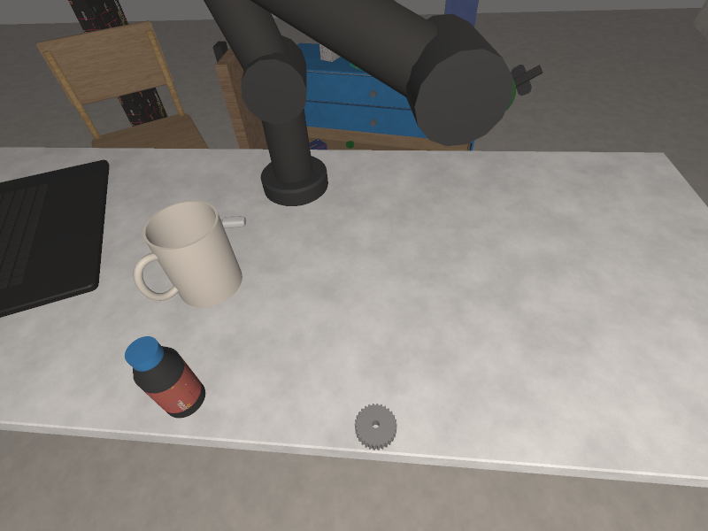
<question>Give me the depth of the mug at x=195, y=263.
A) 19.0 centimeters
B) 72.6 centimeters
C) 46.5 centimeters
D) 29.7 centimeters</question>
<answer>C)</answer>
<question>Give me the depth of the bottle at x=165, y=377.
A) 37.0 centimeters
B) 79.2 centimeters
C) 169.7 centimeters</question>
<answer>A)</answer>
<question>Give me the depth of pixel x=72, y=173.
A) 74.3 centimeters
B) 284.0 centimeters
C) 145.3 centimeters
D) 38.0 centimeters</question>
<answer>A)</answer>
<question>Give me the depth of the gear at x=379, y=433.
A) 19.8 centimeters
B) 10.0 centimeters
C) 39.3 centimeters
D) 5.1 centimeters</question>
<answer>C)</answer>
<question>Give me the depth of the plug at x=234, y=221.
A) 29.3 centimeters
B) 62.4 centimeters
C) 42.7 centimeters</question>
<answer>B)</answer>
<question>Give me the depth of pixel x=155, y=268.
A) 102.1 centimeters
B) 57.9 centimeters
C) 179.8 centimeters</question>
<answer>B)</answer>
